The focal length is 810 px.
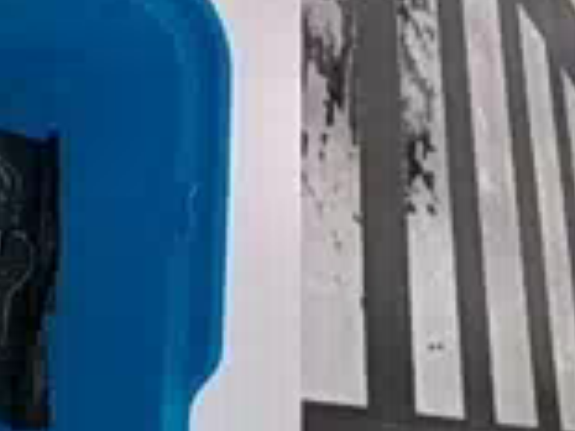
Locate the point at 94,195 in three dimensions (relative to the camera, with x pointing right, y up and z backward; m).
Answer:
(-0.063, 0.007, -0.257)

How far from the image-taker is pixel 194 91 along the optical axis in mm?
257

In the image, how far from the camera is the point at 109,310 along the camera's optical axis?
0.796 ft

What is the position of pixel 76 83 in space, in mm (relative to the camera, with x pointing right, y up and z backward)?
(-70, 44, -259)

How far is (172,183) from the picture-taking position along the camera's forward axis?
249 millimetres

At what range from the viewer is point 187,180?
24.9cm

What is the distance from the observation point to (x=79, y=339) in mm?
242

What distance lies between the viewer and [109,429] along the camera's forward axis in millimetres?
229

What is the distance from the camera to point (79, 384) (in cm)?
23.7

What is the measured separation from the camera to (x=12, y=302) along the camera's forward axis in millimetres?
230

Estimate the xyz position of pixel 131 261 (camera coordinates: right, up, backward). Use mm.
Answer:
(-48, -14, -245)

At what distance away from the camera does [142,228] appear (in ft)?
0.812
